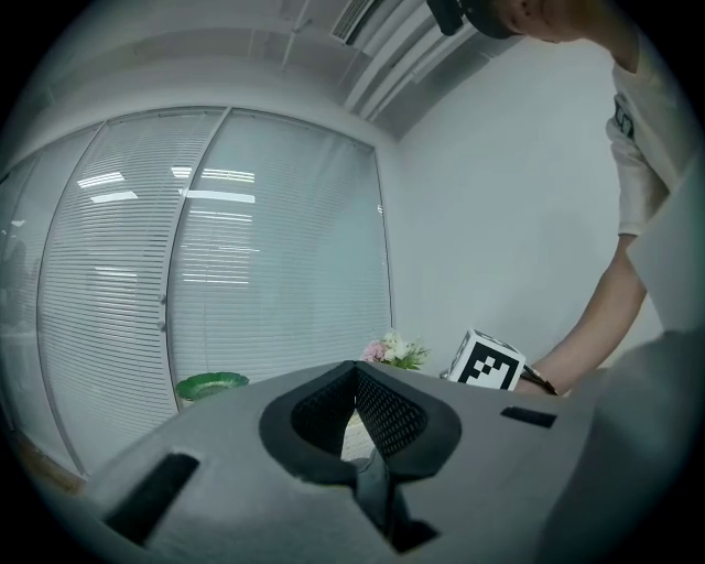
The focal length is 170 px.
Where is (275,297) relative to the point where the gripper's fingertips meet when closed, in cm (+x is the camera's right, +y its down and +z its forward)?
(-35.2, 2.4, 58.6)

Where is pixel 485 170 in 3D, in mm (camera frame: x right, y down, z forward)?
(785, -660, 725)

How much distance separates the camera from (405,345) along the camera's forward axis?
0.52 meters

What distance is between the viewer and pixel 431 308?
41.00 inches

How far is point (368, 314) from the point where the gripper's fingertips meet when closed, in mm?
814

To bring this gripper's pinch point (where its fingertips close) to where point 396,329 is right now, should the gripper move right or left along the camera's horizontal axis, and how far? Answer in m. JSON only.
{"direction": "right", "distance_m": 0.252}

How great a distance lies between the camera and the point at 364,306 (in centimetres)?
90.4

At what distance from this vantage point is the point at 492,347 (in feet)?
0.44

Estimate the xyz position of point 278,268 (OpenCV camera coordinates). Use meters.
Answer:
(-0.344, -0.057, 0.720)

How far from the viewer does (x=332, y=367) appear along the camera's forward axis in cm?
9.6

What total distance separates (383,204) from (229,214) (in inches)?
36.67

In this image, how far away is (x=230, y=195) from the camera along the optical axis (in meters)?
0.64

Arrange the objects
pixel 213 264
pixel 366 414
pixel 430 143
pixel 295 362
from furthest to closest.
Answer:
pixel 430 143 → pixel 295 362 → pixel 213 264 → pixel 366 414

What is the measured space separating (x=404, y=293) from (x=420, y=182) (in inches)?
34.69

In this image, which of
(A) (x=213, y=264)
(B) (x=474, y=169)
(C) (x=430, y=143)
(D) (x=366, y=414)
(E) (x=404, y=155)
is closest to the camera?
(D) (x=366, y=414)

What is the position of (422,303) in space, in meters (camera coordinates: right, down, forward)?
(0.481, 0.160, 1.104)

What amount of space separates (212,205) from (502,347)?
101.8 centimetres

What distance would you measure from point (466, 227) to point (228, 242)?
1257mm

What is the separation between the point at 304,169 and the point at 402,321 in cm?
110.4

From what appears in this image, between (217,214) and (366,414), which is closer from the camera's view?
(366,414)

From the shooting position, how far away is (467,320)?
836 mm

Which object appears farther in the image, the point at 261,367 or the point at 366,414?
the point at 261,367

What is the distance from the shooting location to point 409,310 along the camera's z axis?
104.6 cm

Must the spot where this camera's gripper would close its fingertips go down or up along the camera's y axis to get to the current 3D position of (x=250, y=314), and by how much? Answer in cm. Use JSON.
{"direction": "down", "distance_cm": 9.0}

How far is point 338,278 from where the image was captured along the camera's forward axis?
856mm

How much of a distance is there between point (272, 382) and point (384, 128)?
2.00 meters

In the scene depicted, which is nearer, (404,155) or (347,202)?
(347,202)
